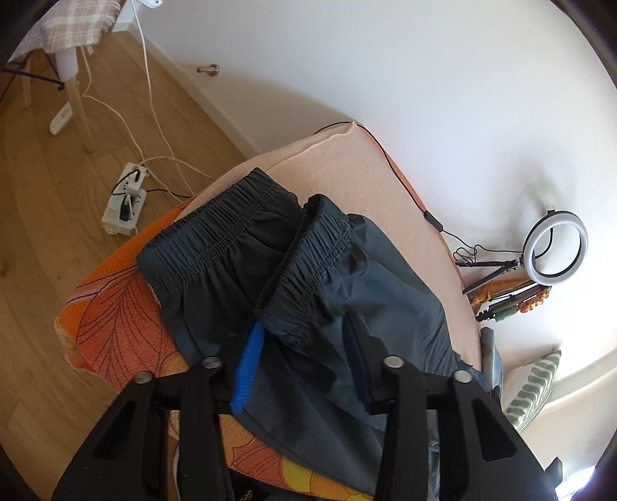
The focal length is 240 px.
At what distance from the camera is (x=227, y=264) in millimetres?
123

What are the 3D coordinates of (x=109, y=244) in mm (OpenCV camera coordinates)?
(-382, -22, 348)

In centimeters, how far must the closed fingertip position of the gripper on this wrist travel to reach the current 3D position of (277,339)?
2.1

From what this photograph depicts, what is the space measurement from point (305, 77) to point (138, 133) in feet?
1.564

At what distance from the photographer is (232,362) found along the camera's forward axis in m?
0.075

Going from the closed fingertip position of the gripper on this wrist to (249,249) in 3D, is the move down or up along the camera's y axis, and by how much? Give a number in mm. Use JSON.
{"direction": "up", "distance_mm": 38}

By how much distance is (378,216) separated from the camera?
305mm

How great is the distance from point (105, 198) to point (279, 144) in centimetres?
50.4

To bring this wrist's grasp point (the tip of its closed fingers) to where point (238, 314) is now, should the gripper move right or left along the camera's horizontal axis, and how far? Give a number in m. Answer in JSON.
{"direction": "left", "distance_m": 0.033}

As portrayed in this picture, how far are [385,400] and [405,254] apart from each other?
0.949 feet

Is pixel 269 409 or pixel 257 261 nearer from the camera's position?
pixel 269 409

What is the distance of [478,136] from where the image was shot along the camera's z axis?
41.5 cm

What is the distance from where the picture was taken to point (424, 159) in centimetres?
51.9

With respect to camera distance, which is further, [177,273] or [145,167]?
[145,167]

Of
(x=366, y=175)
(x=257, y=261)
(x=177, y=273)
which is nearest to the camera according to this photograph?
(x=177, y=273)

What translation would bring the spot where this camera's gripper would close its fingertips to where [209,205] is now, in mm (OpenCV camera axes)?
(-57, -64, 1)

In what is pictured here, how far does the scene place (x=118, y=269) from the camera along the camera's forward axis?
0.295 feet

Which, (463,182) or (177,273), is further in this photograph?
(463,182)

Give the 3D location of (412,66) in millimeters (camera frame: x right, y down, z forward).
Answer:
(258, -453, 388)

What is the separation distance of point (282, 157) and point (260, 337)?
17.6cm

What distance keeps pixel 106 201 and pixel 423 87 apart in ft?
2.508

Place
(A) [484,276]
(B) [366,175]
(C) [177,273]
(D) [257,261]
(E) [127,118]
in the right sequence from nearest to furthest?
(C) [177,273] < (D) [257,261] < (B) [366,175] < (E) [127,118] < (A) [484,276]

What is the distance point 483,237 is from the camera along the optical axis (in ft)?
1.812

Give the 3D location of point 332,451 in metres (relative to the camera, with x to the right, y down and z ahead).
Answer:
(0.017, 0.121, 0.108)

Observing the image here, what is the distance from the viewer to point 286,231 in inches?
5.98

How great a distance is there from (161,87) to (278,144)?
0.498 m

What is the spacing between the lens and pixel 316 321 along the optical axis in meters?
0.127
